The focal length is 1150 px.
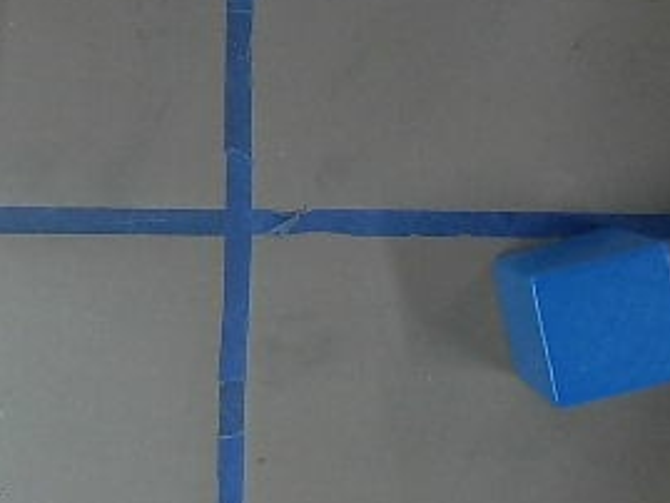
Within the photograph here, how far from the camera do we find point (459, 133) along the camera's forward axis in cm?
44.7

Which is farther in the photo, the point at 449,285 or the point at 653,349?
the point at 449,285

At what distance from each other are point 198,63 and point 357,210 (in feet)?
0.27

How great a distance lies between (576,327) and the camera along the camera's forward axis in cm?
40.9

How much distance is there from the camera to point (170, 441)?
1.468ft

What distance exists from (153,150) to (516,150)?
0.14 m

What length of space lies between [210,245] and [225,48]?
0.07m

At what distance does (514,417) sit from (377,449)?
5.6 cm

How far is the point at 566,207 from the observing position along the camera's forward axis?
1.496 feet

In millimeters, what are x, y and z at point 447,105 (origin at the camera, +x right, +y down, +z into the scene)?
(41, -54, 445)

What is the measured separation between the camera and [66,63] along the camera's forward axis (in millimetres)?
425

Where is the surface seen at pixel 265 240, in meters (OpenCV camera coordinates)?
(-0.027, -0.004, 0.442)

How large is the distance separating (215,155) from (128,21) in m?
0.06

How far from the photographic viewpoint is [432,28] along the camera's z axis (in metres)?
0.44

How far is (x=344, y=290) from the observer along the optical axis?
449 mm

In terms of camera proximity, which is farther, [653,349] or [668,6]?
[668,6]

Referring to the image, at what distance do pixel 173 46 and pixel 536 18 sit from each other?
135 millimetres

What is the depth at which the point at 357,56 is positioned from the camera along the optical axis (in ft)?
1.44

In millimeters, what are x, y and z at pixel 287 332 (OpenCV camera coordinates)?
(-18, 31, 448)

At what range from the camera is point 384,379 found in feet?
1.49

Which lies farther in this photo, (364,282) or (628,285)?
(364,282)
